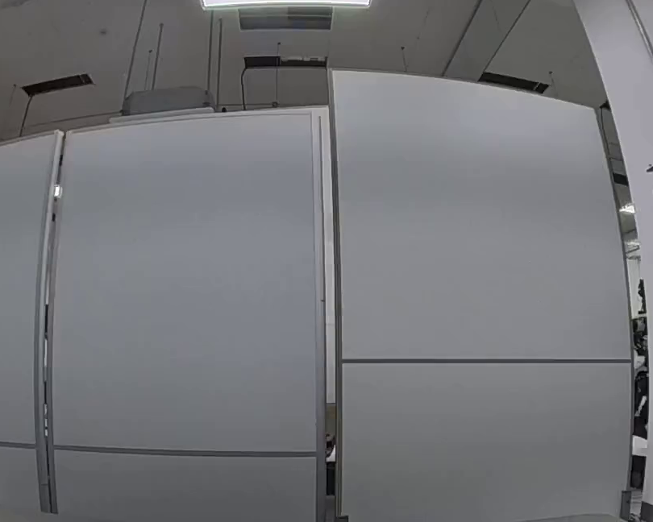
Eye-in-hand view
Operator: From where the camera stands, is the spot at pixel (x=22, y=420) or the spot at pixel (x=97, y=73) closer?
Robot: The spot at pixel (x=22, y=420).
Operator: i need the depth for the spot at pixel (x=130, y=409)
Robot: Approximately 1.39 m.
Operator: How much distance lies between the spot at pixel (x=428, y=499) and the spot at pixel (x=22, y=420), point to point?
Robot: Approximately 1.48 m.
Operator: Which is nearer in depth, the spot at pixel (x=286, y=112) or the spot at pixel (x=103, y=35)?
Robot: The spot at pixel (x=286, y=112).
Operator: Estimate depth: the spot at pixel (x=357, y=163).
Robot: Approximately 1.66 m.
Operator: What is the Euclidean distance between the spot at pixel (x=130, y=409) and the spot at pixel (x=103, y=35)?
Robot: Approximately 6.15 m.
